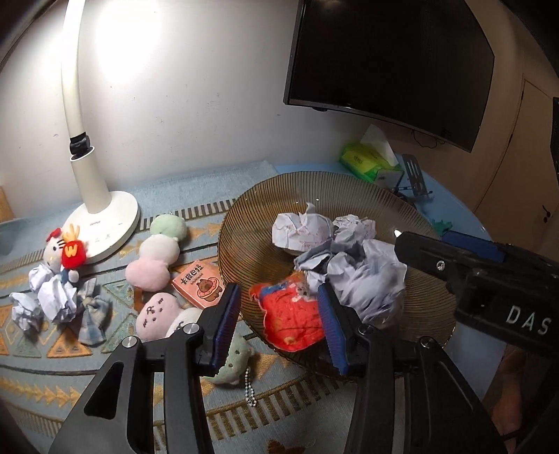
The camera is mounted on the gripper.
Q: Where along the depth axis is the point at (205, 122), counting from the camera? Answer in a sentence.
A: Along the camera's viewing axis, the point at (205, 122) is 318mm out.
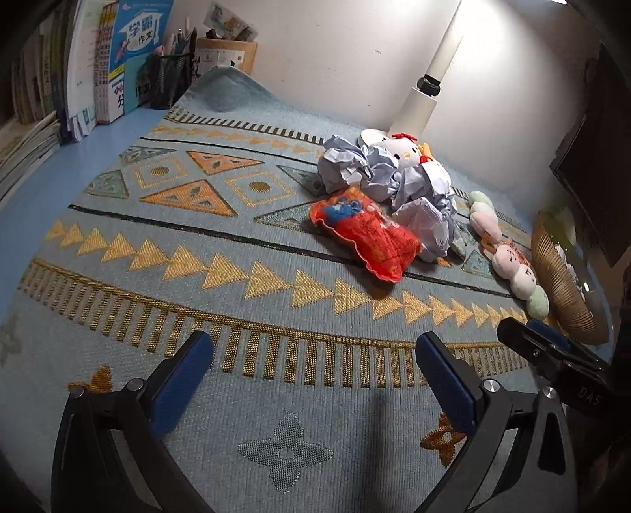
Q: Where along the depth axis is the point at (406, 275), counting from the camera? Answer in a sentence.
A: Along the camera's viewing axis, the point at (406, 275) is 179mm out.
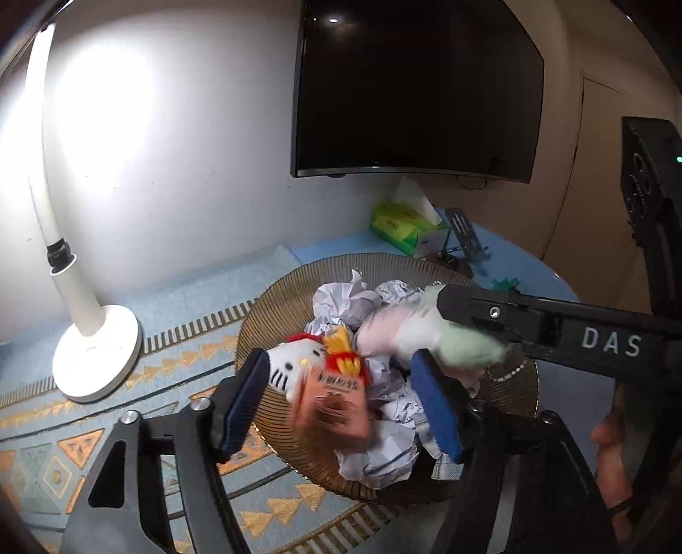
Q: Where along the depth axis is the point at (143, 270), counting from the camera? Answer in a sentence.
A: Along the camera's viewing axis, the point at (143, 270) is 301mm out.
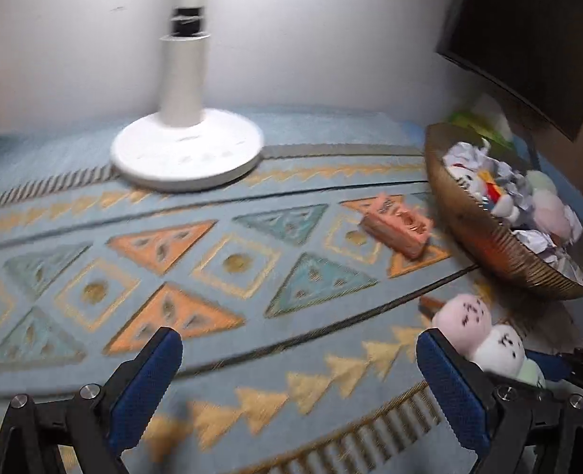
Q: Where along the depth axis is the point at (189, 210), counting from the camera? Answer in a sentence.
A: Along the camera's viewing axis, the point at (189, 210) is 217mm out.
